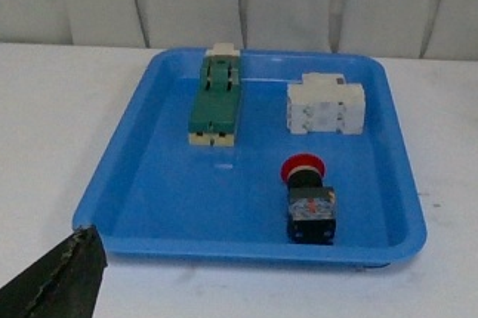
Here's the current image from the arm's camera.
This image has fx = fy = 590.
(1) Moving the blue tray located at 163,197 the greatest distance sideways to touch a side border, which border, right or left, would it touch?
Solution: right
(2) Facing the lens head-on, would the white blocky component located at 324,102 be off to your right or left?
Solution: left
